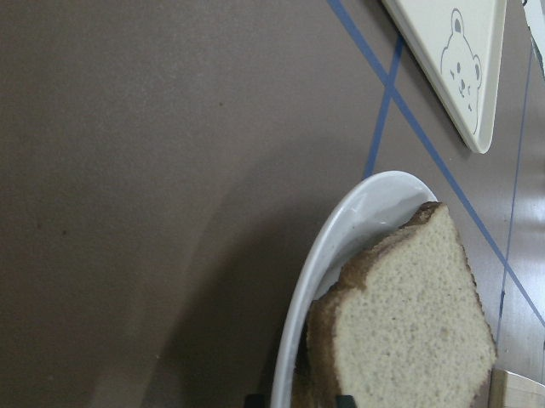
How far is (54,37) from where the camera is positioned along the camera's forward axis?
12.0cm

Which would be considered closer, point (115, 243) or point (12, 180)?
point (12, 180)

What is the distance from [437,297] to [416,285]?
0.021 metres

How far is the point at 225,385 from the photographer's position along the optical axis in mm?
172

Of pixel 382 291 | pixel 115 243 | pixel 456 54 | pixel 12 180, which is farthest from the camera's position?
pixel 456 54

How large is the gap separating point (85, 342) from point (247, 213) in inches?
3.26

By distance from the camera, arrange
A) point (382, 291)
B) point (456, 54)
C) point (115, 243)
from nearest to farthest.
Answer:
point (115, 243)
point (382, 291)
point (456, 54)

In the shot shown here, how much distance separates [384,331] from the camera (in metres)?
0.169

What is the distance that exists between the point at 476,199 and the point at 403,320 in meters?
0.314

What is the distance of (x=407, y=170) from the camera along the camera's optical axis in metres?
0.306

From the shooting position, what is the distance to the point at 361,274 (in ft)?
0.541

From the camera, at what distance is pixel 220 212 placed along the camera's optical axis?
0.553ft

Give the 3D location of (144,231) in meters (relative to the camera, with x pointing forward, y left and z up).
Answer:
(0.142, 0.046, -0.009)

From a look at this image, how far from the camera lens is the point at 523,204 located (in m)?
0.618

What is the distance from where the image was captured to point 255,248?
0.605ft

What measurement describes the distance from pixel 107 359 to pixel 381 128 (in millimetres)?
220

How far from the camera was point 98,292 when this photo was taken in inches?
5.14

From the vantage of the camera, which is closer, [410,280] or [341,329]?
[341,329]

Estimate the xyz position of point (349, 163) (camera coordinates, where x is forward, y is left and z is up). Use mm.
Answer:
(244, -48, 26)

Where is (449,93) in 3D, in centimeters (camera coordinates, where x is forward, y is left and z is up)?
(33.4, -14.9, 9.5)

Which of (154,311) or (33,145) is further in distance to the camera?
(154,311)

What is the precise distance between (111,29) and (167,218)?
0.068m

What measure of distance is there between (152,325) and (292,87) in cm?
13.2
